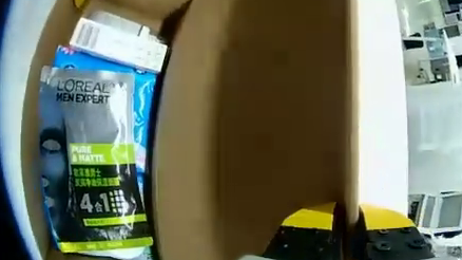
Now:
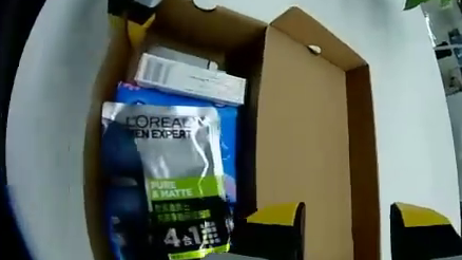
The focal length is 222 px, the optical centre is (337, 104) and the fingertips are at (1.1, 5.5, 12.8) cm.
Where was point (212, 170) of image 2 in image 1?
[124, 137]
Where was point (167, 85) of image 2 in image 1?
[94, 49]
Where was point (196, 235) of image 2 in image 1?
[106, 202]
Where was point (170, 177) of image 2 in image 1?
[87, 141]
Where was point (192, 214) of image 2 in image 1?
[103, 180]
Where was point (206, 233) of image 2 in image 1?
[114, 201]
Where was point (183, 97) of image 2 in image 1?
[108, 62]
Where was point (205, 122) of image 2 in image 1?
[122, 88]
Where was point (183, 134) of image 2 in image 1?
[101, 99]
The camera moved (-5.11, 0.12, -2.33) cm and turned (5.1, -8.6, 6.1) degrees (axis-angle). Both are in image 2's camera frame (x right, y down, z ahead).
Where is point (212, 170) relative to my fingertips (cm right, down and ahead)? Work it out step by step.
In image 1: (124, 137)
Lens distortion: too large to triangulate
Depth ≈ 17.4 cm
Right of the camera ≈ -11.4 cm
Down from the camera ≈ 6.0 cm
Offset = (right, down, depth) - fingertips = (-11.4, 6.0, 17.4) - (1.1, 5.5, 12.8) = (-12.5, 0.5, 4.6) cm
Between the fingers? no
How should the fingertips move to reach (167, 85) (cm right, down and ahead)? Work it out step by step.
In image 1: (94, 49)
Lens distortion: too large to triangulate
Depth ≈ 15.9 cm
Right of the camera ≈ -15.5 cm
Down from the camera ≈ -1.8 cm
Offset = (right, down, depth) - fingertips = (-15.5, -1.8, 15.9) - (1.1, 5.5, 12.8) = (-16.6, -7.3, 3.1) cm
Between the fingers? no
